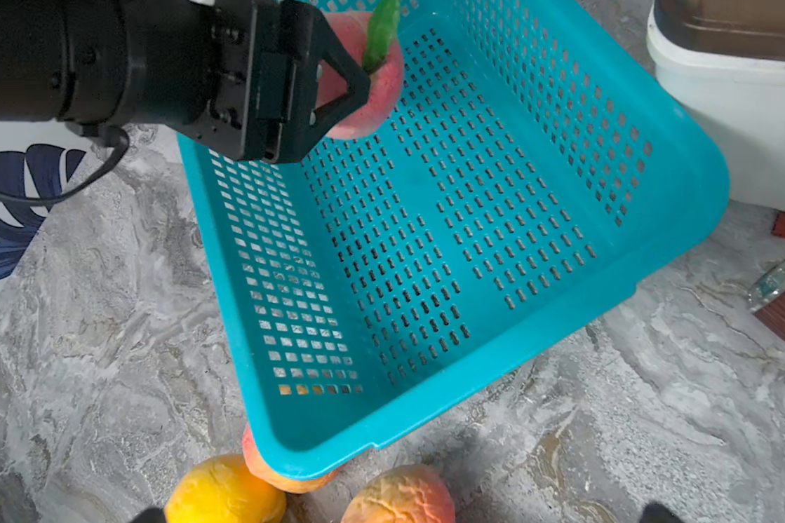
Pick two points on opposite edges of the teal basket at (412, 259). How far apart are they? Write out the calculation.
True size ≈ 25.8 cm
Edge pixels: (220, 303), (591, 18)
Size in the image = √((591 − 220)² + (303 − 18)²) = 468 px
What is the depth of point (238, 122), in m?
0.217
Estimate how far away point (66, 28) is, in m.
0.163
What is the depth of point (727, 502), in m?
0.251
